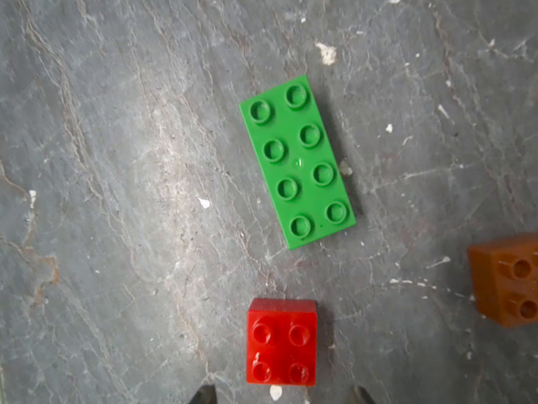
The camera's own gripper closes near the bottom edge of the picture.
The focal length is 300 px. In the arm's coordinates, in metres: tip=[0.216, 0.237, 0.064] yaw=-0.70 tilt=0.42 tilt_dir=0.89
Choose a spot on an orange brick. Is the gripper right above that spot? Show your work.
Orange brick: at (522, 267)
Where the gripper would land: (287, 349)
Error right in the image ≈ 0.099 m
Error up in the image ≈ 0.035 m
Image right, in the arm's axes = (cos(yaw), sin(yaw)) = (cos(-0.70), sin(-0.70)) = (0.765, -0.644)
Image up, in the arm's axes = (-sin(yaw), cos(yaw)) = (0.644, 0.765)
Move = error right * image right + error up * image up = 0.099 * (0.765, -0.644) + 0.035 * (0.644, 0.765) = (0.098, -0.037) m
New position = tip + move = (0.216, 0.237) + (0.098, -0.037) = (0.314, 0.200) m
Length of the move = sqrt(0.098^2 + (-0.037)^2) = 0.105 m
Lined up (within 0.02 m)? 0.105 >= 0.02, so no
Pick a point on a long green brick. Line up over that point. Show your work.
Long green brick: at (281, 116)
Where the gripper would land: (287, 349)
Error right in the image ≈ -0.003 m
Error up in the image ≈ 0.094 m
Image right, in the arm's axes = (cos(yaw), sin(yaw)) = (cos(-0.70), sin(-0.70)) = (0.765, -0.644)
Image up, in the arm's axes = (-sin(yaw), cos(yaw)) = (0.644, 0.765)
Move = error right * image right + error up * image up = -0.003 * (0.765, -0.644) + 0.094 * (0.644, 0.765) = (0.058, 0.074) m
New position = tip + move = (0.216, 0.237) + (0.058, 0.074) = (0.274, 0.311) m
Length of the move = sqrt(0.058^2 + 0.074^2) = 0.094 m
Already lined up (within 0.02 m)? 0.094 >= 0.02, so no
